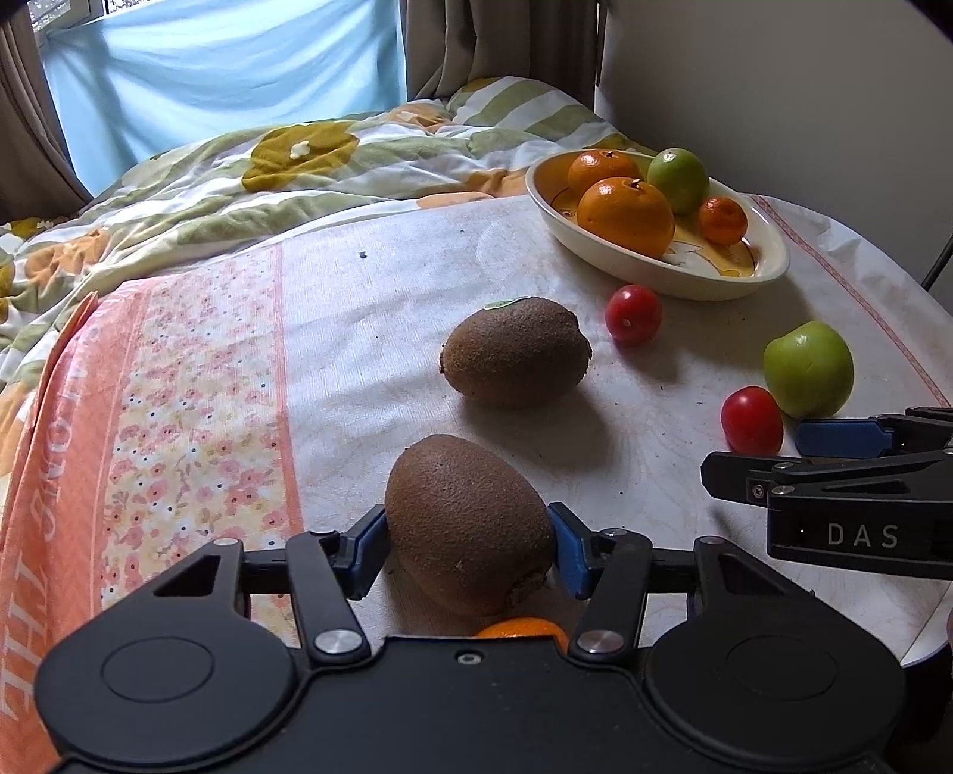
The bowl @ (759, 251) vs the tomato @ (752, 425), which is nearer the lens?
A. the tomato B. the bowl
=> A. the tomato
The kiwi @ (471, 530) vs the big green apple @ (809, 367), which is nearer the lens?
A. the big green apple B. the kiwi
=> B. the kiwi
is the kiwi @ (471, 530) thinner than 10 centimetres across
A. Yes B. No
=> A. Yes
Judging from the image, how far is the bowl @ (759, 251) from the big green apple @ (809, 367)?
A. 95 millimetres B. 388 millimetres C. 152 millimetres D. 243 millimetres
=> C. 152 millimetres
